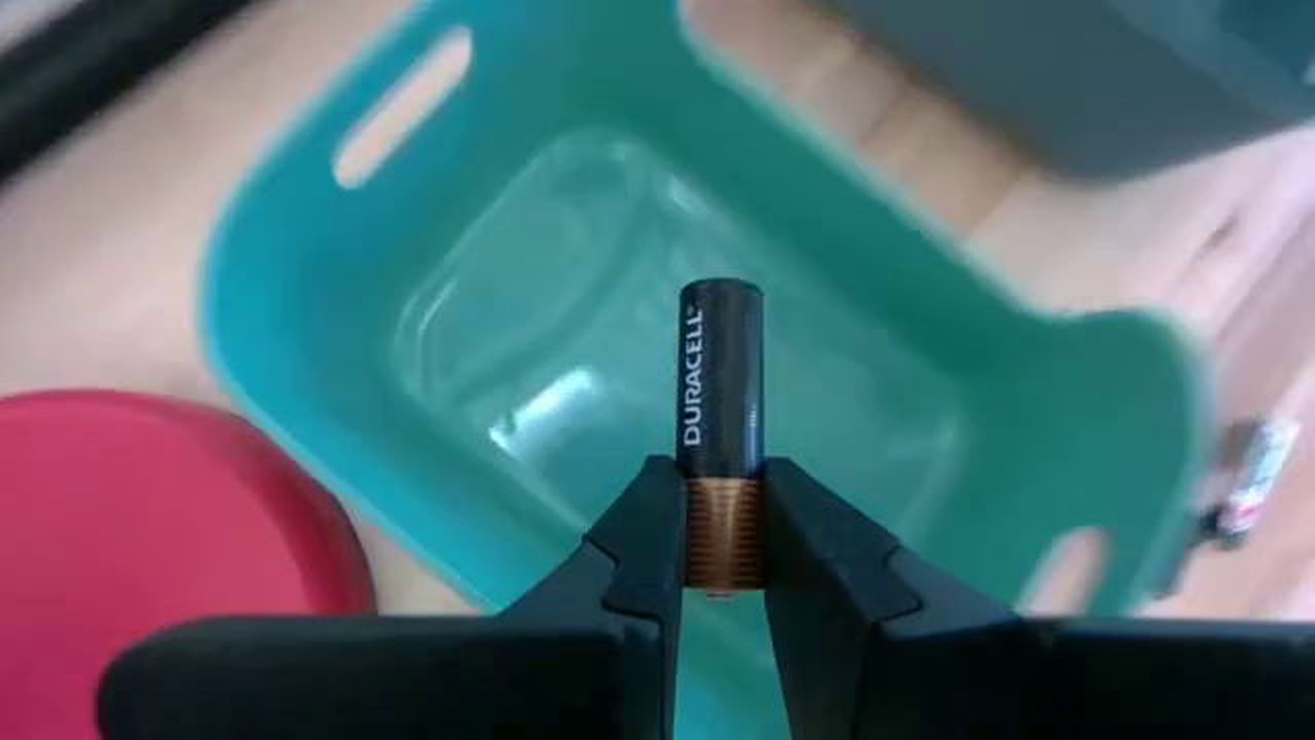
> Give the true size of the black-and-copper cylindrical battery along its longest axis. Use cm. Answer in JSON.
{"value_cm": 5}
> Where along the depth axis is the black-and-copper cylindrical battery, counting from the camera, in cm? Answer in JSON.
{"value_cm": 10}
